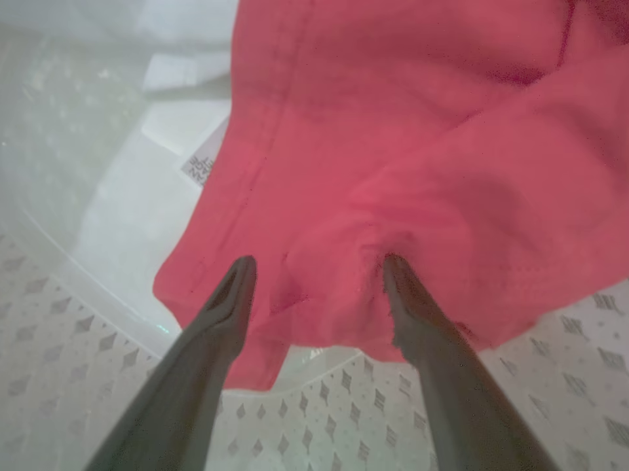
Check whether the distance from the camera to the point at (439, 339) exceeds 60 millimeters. yep
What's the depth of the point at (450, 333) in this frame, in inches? 3 inches
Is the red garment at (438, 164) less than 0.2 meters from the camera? yep
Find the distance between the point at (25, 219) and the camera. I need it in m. 0.15 meters
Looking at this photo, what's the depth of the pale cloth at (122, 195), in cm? 15 centimeters
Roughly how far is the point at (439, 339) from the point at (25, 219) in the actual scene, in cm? 18 centimeters
